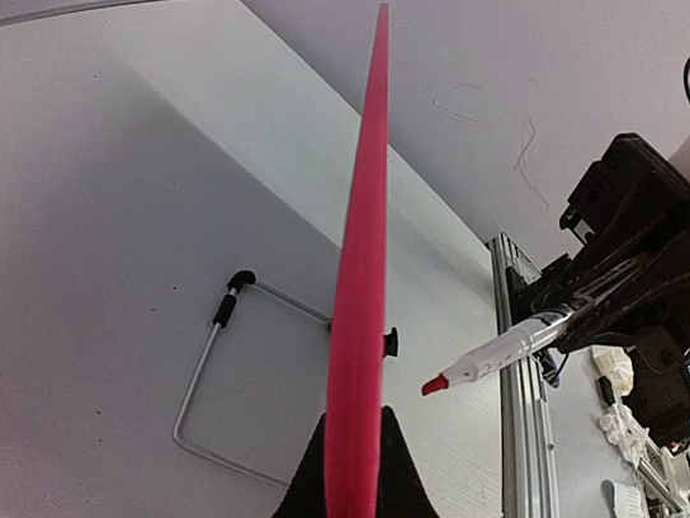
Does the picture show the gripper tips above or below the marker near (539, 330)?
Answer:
Below.
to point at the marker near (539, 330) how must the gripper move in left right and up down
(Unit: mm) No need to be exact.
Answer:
right: 57, up: 2
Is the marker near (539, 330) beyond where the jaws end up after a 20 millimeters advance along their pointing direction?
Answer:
Yes.
